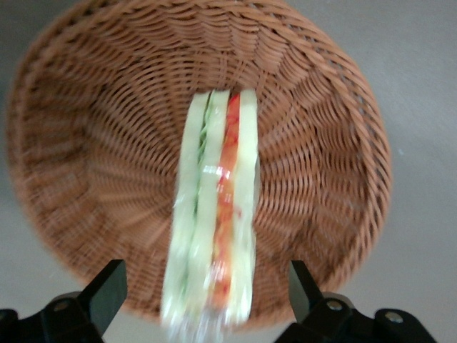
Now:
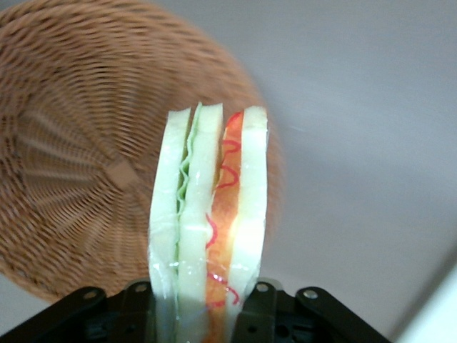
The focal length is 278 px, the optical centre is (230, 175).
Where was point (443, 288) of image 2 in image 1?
out of view
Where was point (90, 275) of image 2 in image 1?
[146, 278]
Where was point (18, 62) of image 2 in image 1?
[99, 49]
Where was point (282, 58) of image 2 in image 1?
[406, 69]
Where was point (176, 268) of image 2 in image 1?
moved
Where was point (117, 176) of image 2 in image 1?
hidden
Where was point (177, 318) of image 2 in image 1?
on the gripper
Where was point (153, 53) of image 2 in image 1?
[255, 51]
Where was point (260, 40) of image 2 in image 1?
[384, 43]
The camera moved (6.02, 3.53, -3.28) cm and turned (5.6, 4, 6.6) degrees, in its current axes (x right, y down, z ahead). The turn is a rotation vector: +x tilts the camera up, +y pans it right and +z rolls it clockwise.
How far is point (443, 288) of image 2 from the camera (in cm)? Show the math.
Same point in image 1: out of view, so can't triangulate
Depth ≈ 33.7 cm
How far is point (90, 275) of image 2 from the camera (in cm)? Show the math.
Same point in image 1: (146, 278)
Lens distortion: small
Without the rotation = (146, 278) rotated by (-5.6, -4, -6.6) degrees = (135, 324)
Disparity in y = 324 - 275 = 49 px
Pixels from centre = 324 - 175 = 149 px
Depth = (focal length · move down - pixels from centre · move ahead) / disparity = (278 · 3.53 - 149 · (-3.28)) / 49 = (981.34 - (-488.72)) / 49 = 1470.06 / 49 = 30.0 cm
